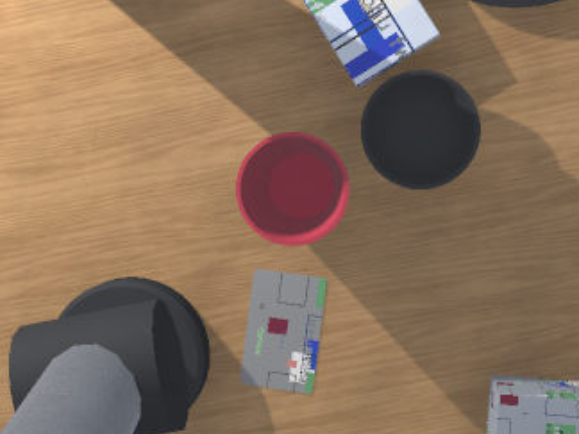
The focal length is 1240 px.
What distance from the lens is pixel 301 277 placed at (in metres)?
0.912

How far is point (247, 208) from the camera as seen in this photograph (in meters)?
0.842

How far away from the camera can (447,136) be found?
0.894 metres

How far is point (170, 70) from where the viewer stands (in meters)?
0.914

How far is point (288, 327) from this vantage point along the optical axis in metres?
0.915

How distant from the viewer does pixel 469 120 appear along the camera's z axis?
87.9cm
